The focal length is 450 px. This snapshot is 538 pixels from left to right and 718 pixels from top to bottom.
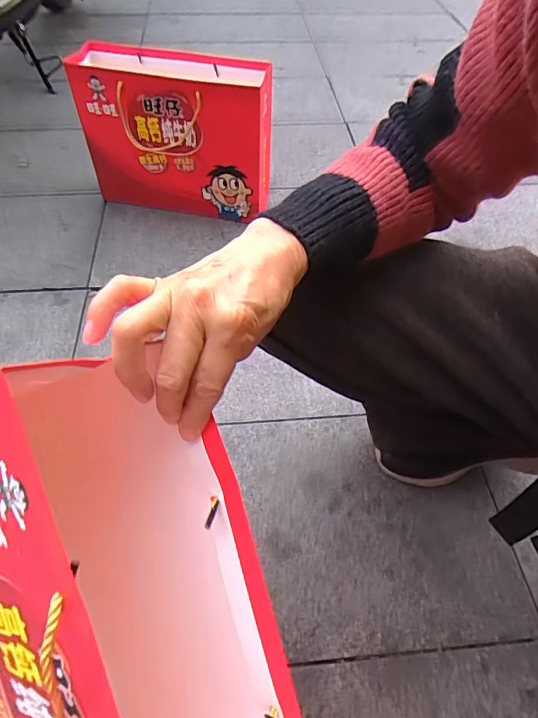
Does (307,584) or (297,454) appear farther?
(297,454)

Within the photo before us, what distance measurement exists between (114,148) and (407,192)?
2.408 ft

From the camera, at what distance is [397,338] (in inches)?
14.81

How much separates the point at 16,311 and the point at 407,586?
745mm

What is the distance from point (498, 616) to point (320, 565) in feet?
0.691

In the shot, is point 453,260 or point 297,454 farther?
point 297,454

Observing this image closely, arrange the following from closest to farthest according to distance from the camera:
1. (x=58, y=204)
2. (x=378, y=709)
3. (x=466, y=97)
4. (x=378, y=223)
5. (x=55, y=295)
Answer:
(x=466, y=97) → (x=378, y=223) → (x=378, y=709) → (x=55, y=295) → (x=58, y=204)

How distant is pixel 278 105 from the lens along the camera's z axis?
47.76 inches

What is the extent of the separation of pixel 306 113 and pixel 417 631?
122.7 centimetres

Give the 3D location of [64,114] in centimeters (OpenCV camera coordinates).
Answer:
(-53.1, -63.4, 116.6)

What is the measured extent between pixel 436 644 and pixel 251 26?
6.389 ft

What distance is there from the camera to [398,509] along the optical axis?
0.592m

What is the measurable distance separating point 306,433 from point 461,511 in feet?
0.752

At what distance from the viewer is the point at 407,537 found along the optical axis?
0.571 m

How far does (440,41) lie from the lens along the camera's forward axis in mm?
1542

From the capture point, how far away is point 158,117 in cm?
80.9

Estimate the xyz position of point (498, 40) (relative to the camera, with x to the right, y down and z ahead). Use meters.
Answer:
(0.124, -0.172, 0.243)

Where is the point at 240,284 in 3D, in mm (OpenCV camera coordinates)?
(-16, -42, 255)

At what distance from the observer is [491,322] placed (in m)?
0.377

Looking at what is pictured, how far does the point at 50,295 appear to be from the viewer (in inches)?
31.84

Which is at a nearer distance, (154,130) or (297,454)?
(297,454)

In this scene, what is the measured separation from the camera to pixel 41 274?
0.847m

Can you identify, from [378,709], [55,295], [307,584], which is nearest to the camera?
[378,709]
